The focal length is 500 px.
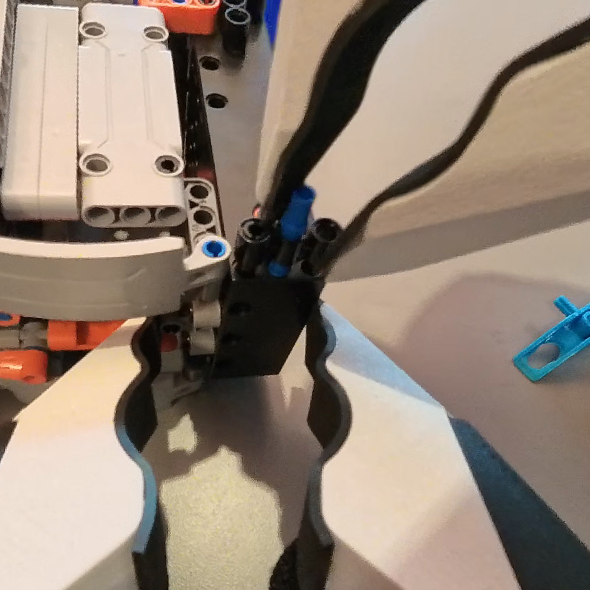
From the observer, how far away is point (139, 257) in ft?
0.313

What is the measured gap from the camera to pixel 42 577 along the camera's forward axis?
0.188 ft

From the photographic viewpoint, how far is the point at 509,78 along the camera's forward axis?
0.220 feet

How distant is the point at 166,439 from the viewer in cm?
16.2

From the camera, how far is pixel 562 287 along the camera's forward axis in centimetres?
22.7

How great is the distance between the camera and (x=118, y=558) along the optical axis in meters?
0.061

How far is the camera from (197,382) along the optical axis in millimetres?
160

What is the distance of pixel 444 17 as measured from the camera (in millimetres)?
336

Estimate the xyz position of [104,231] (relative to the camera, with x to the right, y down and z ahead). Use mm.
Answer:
(-45, -14, 114)

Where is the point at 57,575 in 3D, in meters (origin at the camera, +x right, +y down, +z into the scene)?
(-0.031, 0.037, 0.058)

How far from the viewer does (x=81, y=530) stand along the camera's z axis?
0.064 metres
